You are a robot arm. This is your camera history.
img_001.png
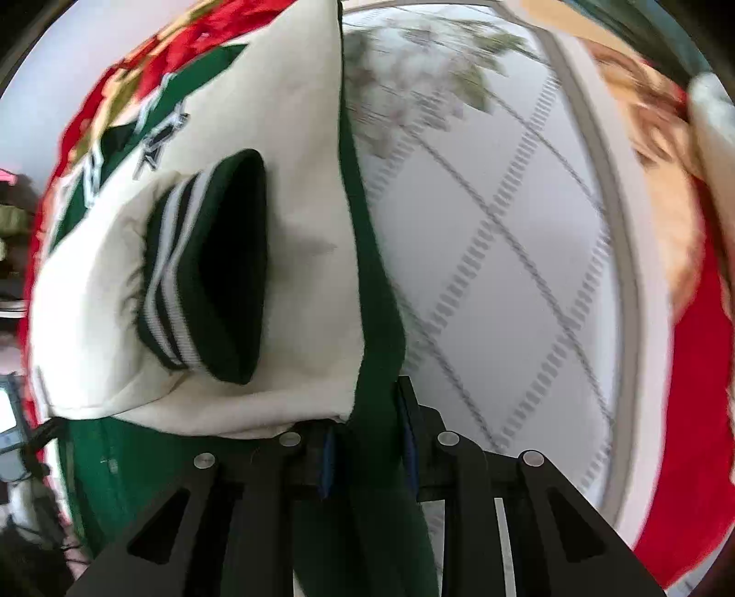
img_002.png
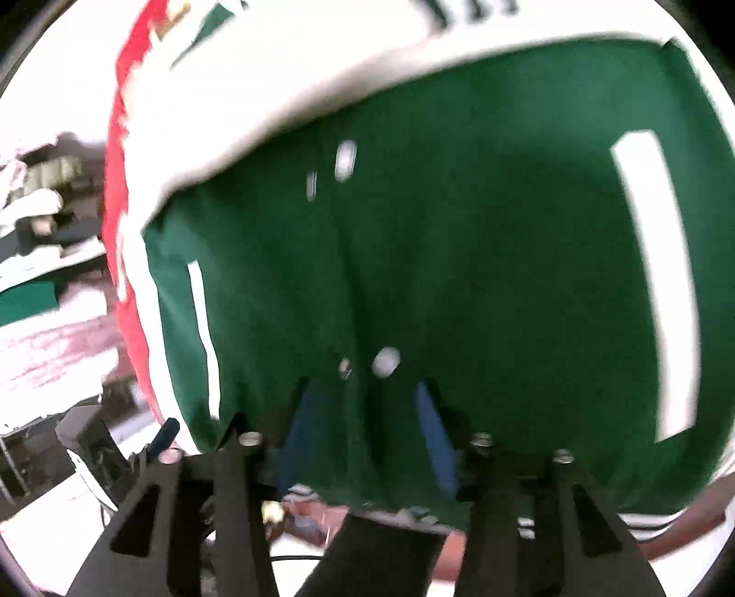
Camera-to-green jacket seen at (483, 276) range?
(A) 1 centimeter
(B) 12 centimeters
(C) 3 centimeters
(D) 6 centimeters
B
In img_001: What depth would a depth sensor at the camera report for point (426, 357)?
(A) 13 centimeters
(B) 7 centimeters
A
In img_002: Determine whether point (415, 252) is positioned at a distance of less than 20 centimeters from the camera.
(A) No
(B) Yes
B
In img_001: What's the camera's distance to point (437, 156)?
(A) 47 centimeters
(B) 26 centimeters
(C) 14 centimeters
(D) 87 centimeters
C
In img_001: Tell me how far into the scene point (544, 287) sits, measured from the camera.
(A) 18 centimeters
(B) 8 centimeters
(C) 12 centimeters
C
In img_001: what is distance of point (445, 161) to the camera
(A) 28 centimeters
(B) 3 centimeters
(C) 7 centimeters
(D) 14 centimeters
D
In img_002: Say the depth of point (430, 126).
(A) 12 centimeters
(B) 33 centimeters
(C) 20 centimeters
A
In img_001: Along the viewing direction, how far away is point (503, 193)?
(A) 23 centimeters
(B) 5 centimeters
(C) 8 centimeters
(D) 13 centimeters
D
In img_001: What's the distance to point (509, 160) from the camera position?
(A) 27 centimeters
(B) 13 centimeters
B
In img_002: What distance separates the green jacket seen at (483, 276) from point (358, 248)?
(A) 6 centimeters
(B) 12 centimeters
A
